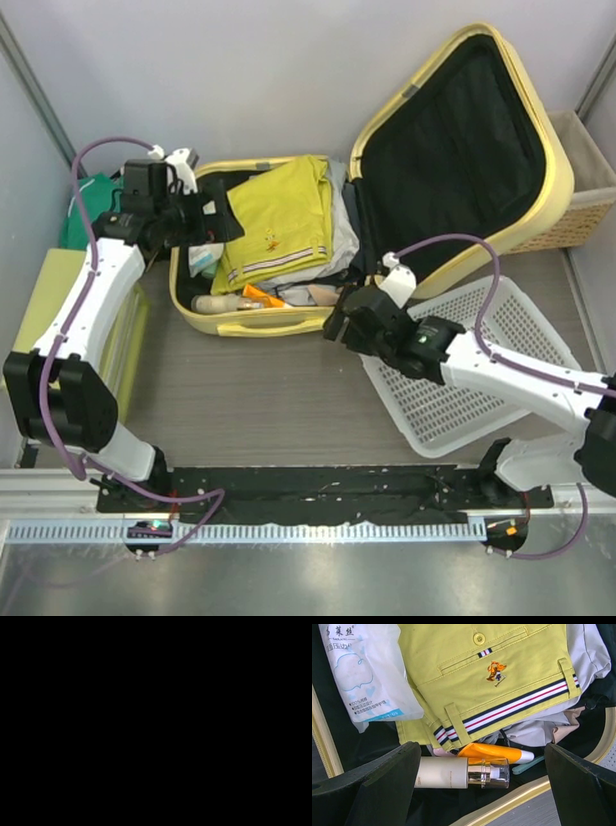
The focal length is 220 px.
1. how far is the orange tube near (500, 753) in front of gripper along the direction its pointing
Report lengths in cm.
7.8 centimeters
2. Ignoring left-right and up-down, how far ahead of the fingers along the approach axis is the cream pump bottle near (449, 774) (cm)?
4.2 centimeters
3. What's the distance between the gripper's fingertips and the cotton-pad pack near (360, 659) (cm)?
16.1 centimeters
